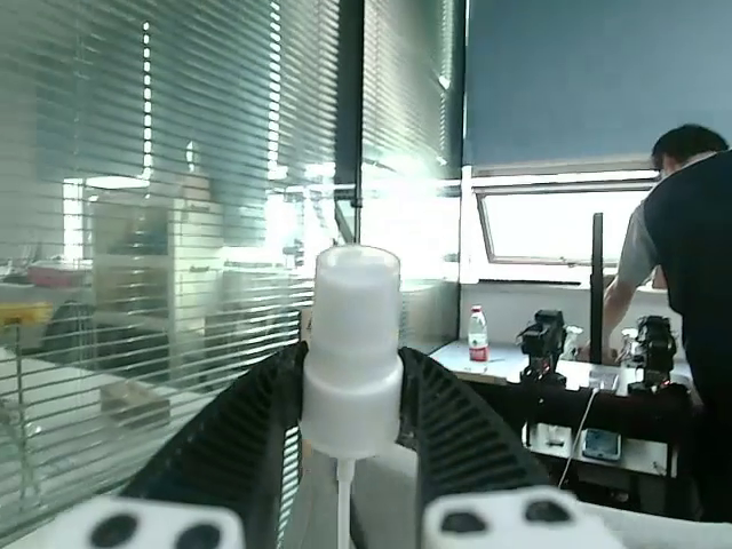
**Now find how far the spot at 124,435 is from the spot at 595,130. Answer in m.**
1.53 meters

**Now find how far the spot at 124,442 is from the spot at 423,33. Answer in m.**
1.26 meters

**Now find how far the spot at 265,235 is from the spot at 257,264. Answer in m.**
0.06 meters

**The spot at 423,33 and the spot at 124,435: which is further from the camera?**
the spot at 423,33

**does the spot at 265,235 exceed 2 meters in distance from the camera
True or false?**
false

